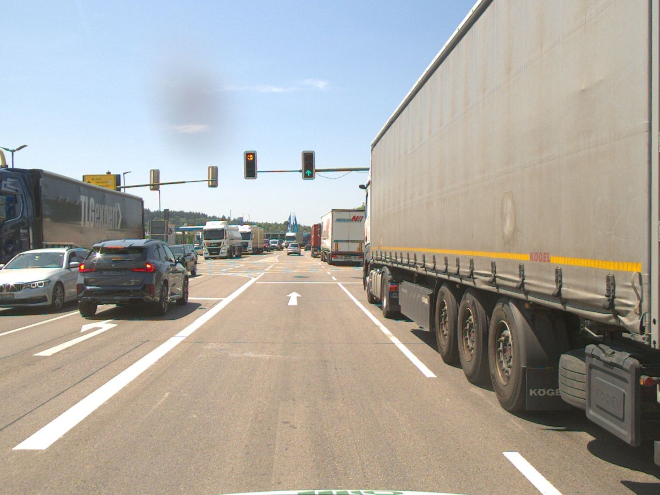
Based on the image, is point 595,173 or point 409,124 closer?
point 595,173

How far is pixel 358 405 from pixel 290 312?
9126 millimetres

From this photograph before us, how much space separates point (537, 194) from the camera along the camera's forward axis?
5434 millimetres

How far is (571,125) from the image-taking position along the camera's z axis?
4.70 metres

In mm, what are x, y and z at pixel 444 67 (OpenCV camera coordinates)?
(1514, -2259, 8803)

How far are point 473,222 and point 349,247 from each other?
40.7 m

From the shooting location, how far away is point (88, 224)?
27.2m

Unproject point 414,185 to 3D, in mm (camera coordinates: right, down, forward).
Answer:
(1365, -966, 10817)

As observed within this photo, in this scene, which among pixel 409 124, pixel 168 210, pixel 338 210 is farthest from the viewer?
pixel 168 210

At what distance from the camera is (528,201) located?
5.63 m

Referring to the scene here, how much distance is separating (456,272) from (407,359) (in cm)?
177

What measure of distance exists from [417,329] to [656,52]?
923 centimetres

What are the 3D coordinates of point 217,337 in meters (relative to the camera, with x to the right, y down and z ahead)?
(-1.93, 1.46, 11.39)

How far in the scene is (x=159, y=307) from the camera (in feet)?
47.2

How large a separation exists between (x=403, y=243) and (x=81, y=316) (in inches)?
285

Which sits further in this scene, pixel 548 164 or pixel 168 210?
pixel 168 210

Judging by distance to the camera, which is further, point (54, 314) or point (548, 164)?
point (54, 314)

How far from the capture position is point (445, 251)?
8702 millimetres

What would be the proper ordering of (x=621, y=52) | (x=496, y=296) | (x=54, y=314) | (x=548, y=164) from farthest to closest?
1. (x=54, y=314)
2. (x=496, y=296)
3. (x=548, y=164)
4. (x=621, y=52)

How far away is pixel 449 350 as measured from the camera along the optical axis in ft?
28.9

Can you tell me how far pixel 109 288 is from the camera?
13.8 meters

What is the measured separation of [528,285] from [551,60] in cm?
174

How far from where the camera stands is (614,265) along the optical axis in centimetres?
401
